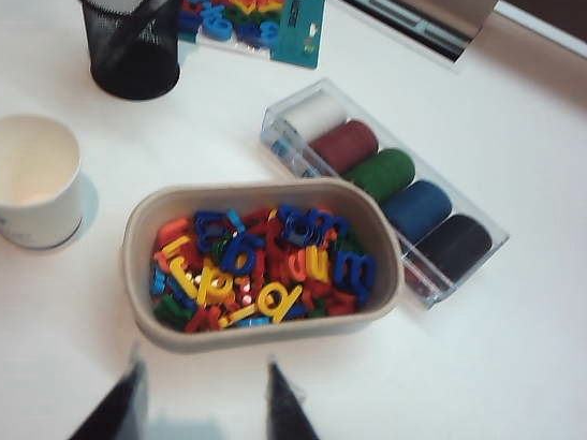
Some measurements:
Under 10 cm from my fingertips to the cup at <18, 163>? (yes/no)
no
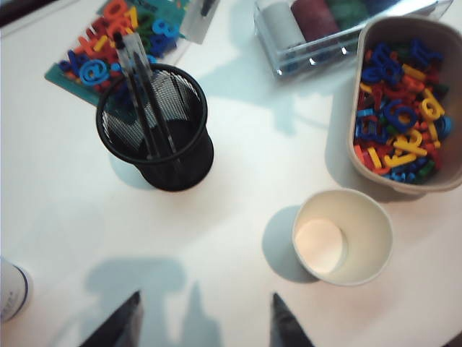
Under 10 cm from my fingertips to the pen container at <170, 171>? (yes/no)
no
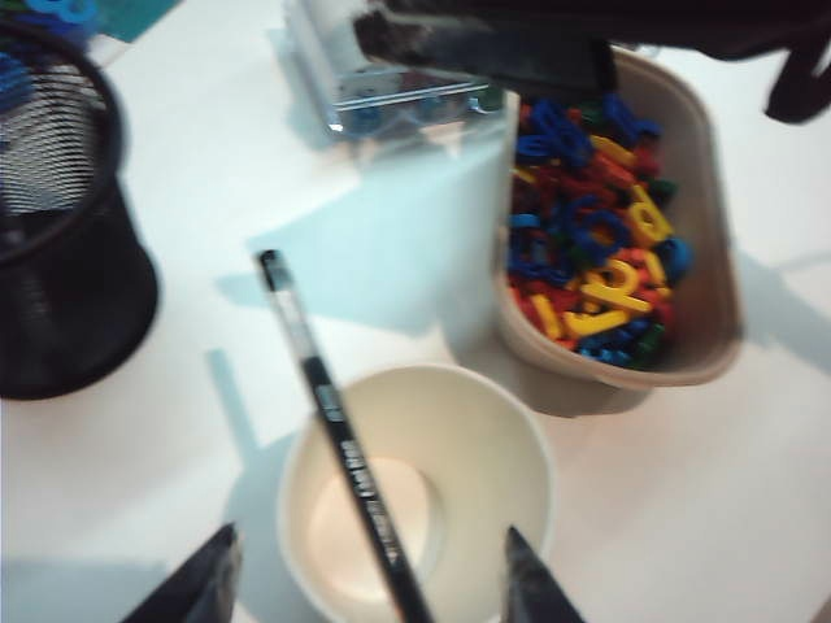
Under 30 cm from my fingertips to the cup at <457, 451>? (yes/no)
yes
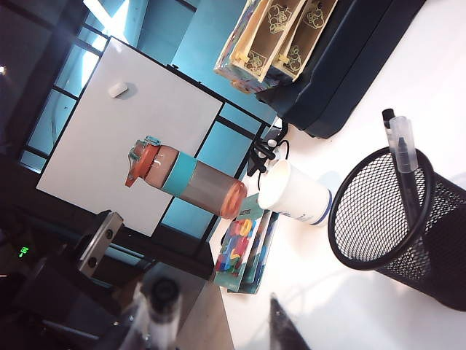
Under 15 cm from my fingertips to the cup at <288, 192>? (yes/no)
no
